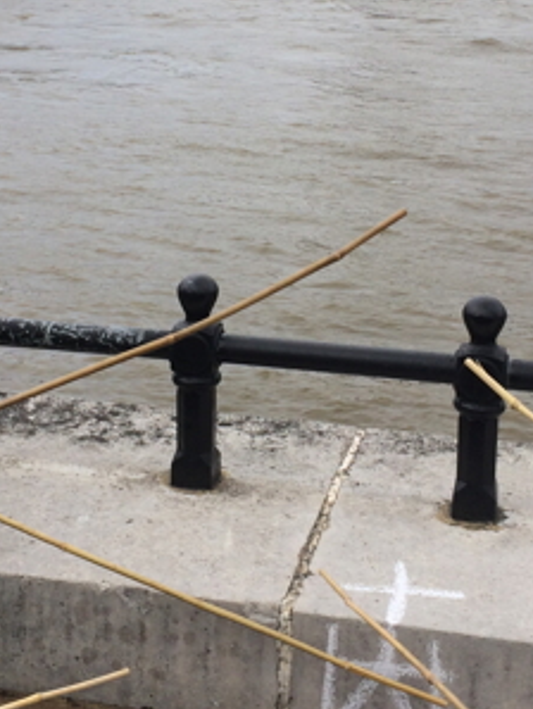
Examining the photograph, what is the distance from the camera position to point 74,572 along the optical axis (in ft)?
8.29

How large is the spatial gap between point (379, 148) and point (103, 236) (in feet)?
19.1

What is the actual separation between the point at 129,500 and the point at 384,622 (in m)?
0.68

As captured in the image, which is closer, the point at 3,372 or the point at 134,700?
the point at 134,700

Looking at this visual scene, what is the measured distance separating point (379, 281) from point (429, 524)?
22.7ft

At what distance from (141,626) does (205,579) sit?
144 millimetres

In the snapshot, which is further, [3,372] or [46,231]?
[46,231]

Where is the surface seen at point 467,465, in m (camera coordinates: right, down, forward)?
(0.41, 0.22, 2.74)

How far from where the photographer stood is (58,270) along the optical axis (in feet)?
32.1

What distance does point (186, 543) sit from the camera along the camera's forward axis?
8.70ft

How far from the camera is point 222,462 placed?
10.1 feet

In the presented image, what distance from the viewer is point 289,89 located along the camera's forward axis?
70.6 feet

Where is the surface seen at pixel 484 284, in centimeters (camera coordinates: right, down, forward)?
(157, -51, 959)

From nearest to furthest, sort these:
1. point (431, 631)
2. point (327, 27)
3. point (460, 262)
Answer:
point (431, 631)
point (460, 262)
point (327, 27)

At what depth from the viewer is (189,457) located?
2877mm

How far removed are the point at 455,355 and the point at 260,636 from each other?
0.66 m

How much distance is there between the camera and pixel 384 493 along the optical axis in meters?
2.90

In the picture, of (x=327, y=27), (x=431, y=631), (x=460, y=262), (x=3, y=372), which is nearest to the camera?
(x=431, y=631)

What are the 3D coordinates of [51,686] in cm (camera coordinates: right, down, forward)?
(-40, 61, 256)

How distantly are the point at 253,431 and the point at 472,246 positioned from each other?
7.83 m

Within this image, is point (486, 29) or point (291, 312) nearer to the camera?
point (291, 312)

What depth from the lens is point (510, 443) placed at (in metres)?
3.21

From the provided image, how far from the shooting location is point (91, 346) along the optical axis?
2.93 m
